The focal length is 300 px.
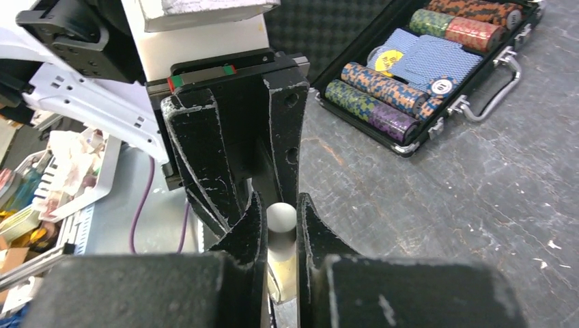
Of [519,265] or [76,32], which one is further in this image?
[519,265]

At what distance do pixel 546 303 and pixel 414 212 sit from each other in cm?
15.7

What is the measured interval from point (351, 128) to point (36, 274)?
2.709 feet

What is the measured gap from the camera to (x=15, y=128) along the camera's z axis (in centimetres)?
370.2

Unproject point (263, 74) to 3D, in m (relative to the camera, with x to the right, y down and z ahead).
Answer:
(-0.011, -0.042, 0.135)

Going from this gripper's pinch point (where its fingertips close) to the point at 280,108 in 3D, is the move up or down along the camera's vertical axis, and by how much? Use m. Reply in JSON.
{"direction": "up", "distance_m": 0.043}

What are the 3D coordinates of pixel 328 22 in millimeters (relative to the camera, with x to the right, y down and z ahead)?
(72, -256, 529)

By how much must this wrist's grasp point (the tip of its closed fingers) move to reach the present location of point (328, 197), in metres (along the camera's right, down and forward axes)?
(0.065, 0.035, 0.322)

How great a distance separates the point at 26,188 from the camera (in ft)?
7.855

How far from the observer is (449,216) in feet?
1.244

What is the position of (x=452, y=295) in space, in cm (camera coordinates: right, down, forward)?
(1.8, 1.4, 3.1)

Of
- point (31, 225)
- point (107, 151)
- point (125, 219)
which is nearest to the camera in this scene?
point (125, 219)

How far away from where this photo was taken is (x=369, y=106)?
1.511ft

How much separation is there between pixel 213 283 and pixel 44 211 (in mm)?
969

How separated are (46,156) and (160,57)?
325.2cm

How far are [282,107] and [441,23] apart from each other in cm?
46.1

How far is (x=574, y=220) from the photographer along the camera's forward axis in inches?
12.66

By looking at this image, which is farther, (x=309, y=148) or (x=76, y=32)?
(x=309, y=148)

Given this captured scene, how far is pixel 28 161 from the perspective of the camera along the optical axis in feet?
8.868

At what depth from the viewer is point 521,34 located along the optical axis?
41.0 cm

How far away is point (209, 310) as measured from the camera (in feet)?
0.101

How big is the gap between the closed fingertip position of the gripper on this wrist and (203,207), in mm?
60

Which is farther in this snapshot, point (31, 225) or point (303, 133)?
point (31, 225)

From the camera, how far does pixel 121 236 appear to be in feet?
2.150

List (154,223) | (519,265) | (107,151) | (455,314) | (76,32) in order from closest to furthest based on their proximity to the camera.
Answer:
(455,314) → (76,32) → (519,265) → (154,223) → (107,151)

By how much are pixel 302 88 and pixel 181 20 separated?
59mm

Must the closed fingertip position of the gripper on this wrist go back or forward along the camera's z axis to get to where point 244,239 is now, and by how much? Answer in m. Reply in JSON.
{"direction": "back", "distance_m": 0.063}
